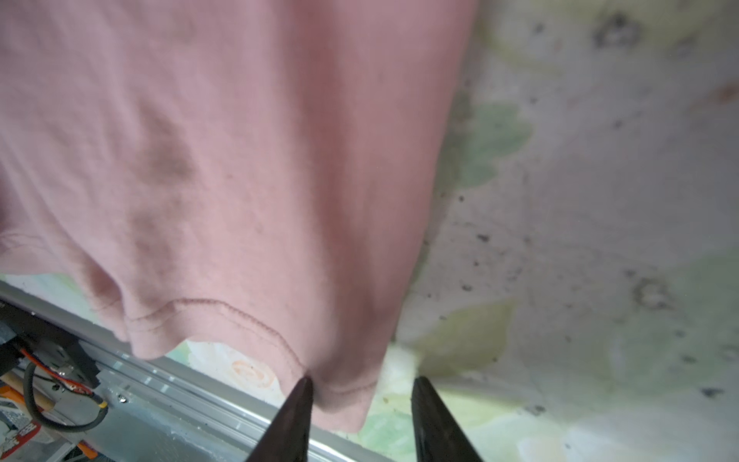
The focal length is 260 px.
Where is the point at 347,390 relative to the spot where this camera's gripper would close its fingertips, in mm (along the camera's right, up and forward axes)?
(-5, -3, 6)

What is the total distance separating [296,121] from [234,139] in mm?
18

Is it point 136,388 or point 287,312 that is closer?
point 287,312

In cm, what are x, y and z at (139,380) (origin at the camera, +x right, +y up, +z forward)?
(-18.8, -10.7, 21.7)

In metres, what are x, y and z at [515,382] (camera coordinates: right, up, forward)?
(0.049, -0.041, 0.083)

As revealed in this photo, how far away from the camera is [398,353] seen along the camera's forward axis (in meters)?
0.095

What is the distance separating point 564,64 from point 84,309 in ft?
0.889

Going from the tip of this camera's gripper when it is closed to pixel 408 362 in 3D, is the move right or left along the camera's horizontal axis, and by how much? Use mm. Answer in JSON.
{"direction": "right", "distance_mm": 18}

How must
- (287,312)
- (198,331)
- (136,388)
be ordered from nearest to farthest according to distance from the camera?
(287,312) → (198,331) → (136,388)

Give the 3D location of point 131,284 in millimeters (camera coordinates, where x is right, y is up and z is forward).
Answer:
(-95, -15, 106)

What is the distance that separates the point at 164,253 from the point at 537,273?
119mm

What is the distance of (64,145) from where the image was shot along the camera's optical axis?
8.0cm

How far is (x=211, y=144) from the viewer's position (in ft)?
0.216

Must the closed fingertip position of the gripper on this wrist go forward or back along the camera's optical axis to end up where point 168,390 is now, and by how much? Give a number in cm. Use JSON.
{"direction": "forward", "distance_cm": 11.1}

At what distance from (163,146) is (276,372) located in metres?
0.094

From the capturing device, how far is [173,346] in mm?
134

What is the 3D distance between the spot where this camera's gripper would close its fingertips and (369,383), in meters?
0.008

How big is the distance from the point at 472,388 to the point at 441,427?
29 millimetres

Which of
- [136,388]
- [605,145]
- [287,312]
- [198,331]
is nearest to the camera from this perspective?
[605,145]

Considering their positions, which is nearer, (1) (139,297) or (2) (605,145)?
(2) (605,145)

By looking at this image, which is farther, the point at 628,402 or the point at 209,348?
the point at 209,348

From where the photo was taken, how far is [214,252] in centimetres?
8.6

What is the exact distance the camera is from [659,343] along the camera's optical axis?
6.2cm

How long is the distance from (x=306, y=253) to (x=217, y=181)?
30 millimetres

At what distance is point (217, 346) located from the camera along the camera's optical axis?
0.449ft

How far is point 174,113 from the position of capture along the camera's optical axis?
6.5 centimetres

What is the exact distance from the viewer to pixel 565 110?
0.156 feet
